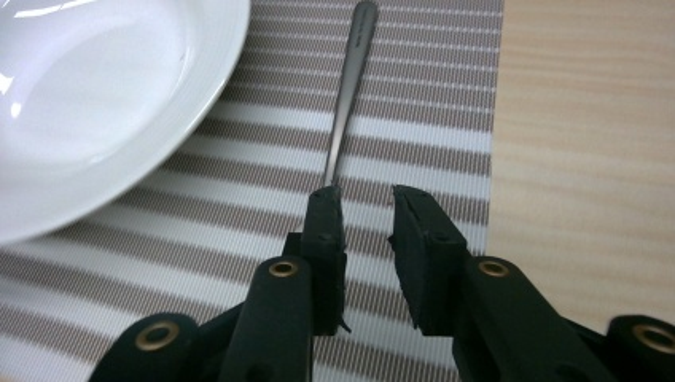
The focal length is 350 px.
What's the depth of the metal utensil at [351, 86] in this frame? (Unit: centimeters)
~17.9 cm
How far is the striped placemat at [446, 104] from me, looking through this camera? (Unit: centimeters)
~17.1 cm
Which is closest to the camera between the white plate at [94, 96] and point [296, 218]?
point [296, 218]
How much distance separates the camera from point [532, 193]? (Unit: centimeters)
~14.8 cm
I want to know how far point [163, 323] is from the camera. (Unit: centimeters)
~6.1 cm
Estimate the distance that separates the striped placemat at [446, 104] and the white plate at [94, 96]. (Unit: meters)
~0.194 m
